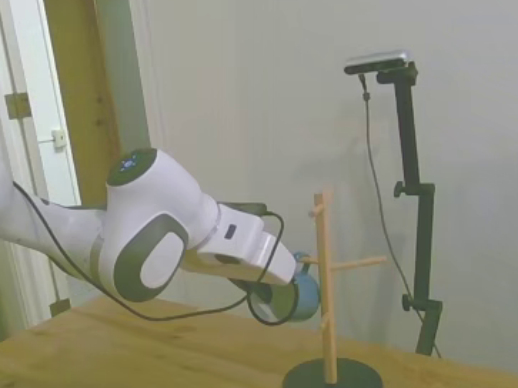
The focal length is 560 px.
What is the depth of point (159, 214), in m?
0.648
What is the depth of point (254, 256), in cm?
70.9
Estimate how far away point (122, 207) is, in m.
0.639
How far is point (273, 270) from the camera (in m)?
0.714
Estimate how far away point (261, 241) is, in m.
0.716
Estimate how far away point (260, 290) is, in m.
0.828
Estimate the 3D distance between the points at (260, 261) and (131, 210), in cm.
18.0
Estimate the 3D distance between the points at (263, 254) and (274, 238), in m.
0.028
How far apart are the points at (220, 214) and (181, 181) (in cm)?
8.3
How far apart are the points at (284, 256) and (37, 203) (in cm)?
31.7
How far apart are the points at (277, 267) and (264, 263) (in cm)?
2.3
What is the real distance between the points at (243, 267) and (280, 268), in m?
0.055
